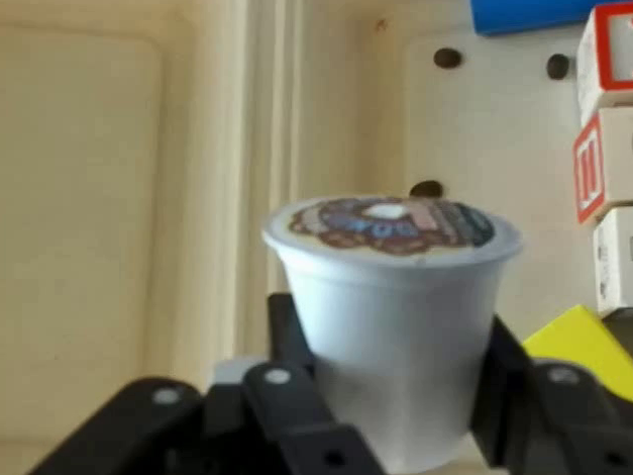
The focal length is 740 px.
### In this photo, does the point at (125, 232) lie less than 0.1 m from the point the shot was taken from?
no

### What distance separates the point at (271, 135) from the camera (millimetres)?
269 mm

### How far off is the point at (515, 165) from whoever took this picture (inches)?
11.2 in

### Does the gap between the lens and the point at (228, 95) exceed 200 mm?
yes

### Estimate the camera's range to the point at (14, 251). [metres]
0.267 m

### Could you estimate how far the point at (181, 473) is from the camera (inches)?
4.4 in

